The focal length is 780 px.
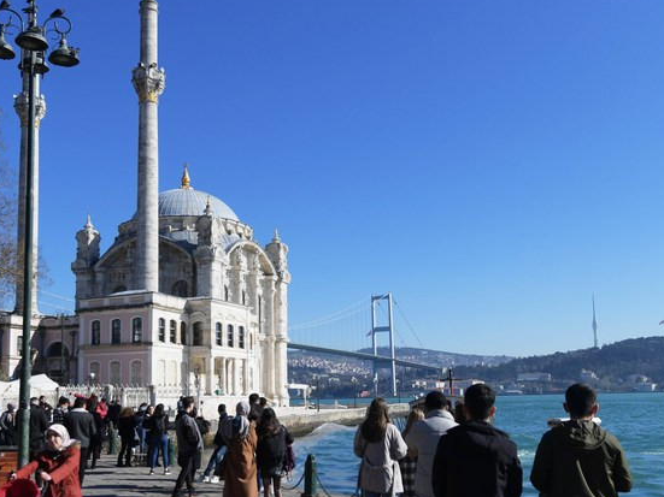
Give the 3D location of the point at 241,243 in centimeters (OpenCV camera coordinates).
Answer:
(-735, -38, 6239)

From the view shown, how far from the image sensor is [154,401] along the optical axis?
38.6m

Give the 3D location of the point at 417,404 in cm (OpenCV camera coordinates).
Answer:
(87, 161, 799)

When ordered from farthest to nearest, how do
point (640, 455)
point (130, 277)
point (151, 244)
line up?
point (130, 277) → point (151, 244) → point (640, 455)

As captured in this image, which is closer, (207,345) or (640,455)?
(640,455)

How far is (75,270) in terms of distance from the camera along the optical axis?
62280mm

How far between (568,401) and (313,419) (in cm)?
5597

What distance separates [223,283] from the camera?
5909 centimetres

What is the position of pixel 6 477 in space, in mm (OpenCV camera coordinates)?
(-4321, 3042, 9826)

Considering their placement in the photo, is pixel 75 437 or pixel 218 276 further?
pixel 218 276

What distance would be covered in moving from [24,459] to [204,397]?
3394 cm

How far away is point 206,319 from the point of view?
51.5 m

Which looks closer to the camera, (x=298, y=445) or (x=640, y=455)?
(x=640, y=455)

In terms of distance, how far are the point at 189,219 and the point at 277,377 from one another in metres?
15.7

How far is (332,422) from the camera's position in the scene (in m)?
67.2

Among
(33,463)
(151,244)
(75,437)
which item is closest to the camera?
(33,463)

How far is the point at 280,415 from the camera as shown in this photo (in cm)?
5062

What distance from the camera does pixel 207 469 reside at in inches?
568

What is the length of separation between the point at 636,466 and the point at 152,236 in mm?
31900

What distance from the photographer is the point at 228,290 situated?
61236mm

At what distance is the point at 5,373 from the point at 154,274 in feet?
41.6

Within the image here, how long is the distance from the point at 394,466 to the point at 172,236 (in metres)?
56.3

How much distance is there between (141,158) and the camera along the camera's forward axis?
49.4m
